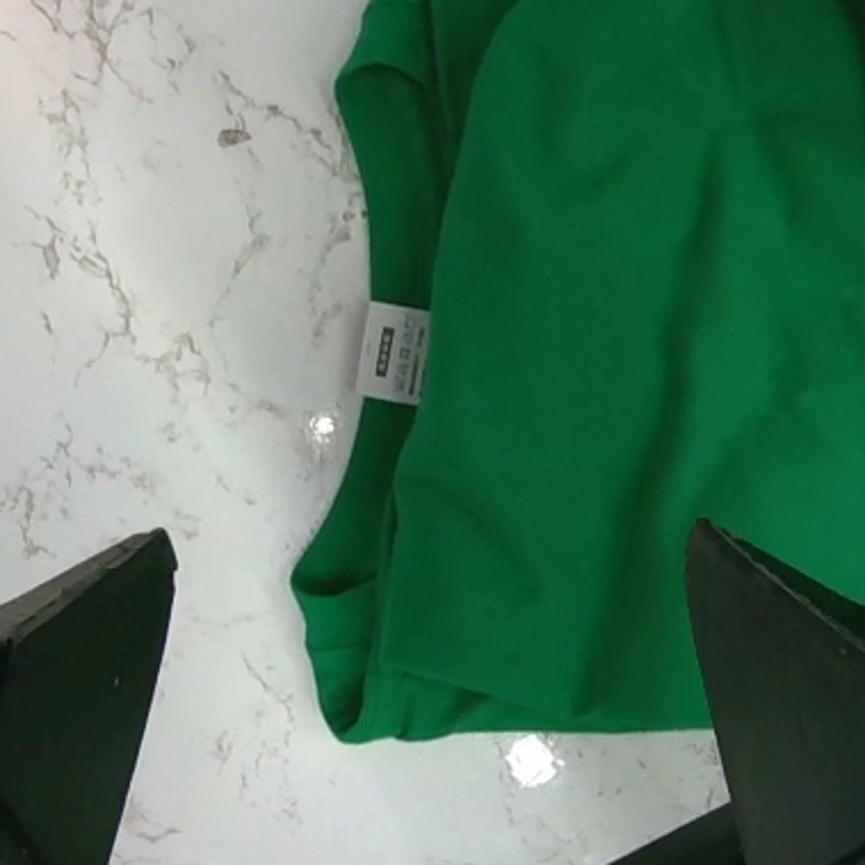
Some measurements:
Input: Suppose the picture is rotated 270 degrees clockwise. Is the green cloth located at (617, 101) then in the bottom or top half?
a: top b: bottom
Output: a
Input: To tow the green cloth located at (617, 101) closer to the centre of the photo, which side of it should the rope be tied to, right or left?
a: right b: left
Output: b
